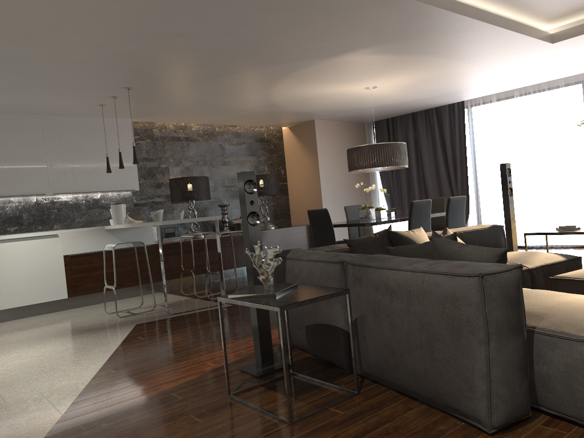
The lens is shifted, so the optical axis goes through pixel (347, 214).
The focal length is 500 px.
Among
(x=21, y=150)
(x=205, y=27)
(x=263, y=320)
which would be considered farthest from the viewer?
(x=21, y=150)

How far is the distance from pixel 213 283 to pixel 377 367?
5.25m

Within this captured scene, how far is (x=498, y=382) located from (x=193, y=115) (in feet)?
21.1

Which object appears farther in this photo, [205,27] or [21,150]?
[21,150]

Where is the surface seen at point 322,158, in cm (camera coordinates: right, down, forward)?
(-43, -97, 880)

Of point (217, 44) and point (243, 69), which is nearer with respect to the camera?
point (217, 44)

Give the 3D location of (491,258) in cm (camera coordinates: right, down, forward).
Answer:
(70, 21, 242)

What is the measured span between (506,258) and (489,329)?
503mm

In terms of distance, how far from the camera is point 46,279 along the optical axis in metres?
6.10

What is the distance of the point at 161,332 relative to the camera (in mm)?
4527

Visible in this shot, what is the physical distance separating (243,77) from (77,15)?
2159 mm

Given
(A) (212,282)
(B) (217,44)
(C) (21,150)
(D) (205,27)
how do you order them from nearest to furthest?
(D) (205,27), (B) (217,44), (C) (21,150), (A) (212,282)

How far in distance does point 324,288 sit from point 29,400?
1.97m

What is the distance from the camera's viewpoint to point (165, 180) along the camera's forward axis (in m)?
7.86

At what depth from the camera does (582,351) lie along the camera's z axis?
2.01 meters

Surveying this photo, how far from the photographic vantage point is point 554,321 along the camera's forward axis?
87.9 inches

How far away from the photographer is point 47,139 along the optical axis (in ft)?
21.3

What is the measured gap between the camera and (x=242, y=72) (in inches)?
210

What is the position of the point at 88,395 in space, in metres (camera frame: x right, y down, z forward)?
(-1.57, 1.10, 3.03)

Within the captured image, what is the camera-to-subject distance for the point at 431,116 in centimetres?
897

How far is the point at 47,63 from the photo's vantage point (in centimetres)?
447

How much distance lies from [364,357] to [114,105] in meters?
5.14

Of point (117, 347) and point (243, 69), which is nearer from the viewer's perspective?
point (117, 347)
